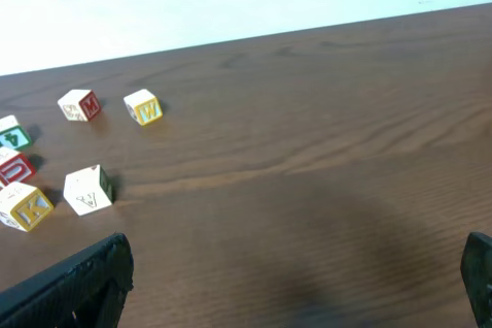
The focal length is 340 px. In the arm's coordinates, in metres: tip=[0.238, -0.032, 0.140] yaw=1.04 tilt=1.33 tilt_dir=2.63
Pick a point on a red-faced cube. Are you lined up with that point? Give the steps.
Red-faced cube: pixel (4, 166)
Where the gripper would land if lowered straight down: below the image
Error right in the image ~ -0.303 m
Error up in the image ~ 0.192 m
Image right, in the arm's axes = (cos(yaw), sin(yaw)) = (cos(1.04), sin(1.04)) = (0.506, 0.862)
Image up, in the arm's axes = (-sin(yaw), cos(yaw)) = (-0.862, 0.506)
Move = error right * image right + error up * image up = -0.303 * (0.506, 0.862) + 0.192 * (-0.862, 0.506) = (-0.319, -0.164) m
New position = tip + move = (0.238, -0.032) + (-0.319, -0.164) = (-0.081, -0.196) m
Length of the move = sqrt((-0.319)**2 + (-0.164)**2) = 0.359 m
Lined up (within 0.02 m)? 0.359 >= 0.02, so no
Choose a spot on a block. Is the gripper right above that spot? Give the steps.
Block: pixel (21, 205)
Where the gripper would land if lowered straight down: below the image
Error right in the image ~ -0.251 m
Error up in the image ~ 0.139 m
Image right, in the arm's axes = (cos(yaw), sin(yaw)) = (cos(1.04), sin(1.04)) = (0.506, 0.862)
Image up, in the arm's axes = (-sin(yaw), cos(yaw)) = (-0.862, 0.506)
Move = error right * image right + error up * image up = -0.251 * (0.506, 0.862) + 0.139 * (-0.862, 0.506) = (-0.247, -0.146) m
New position = tip + move = (0.238, -0.032) + (-0.247, -0.146) = (-0.009, -0.178) m
Length of the move = sqrt((-0.247)**2 + (-0.146)**2) = 0.287 m
Lined up (within 0.02 m)? 0.287 >= 0.02, so no
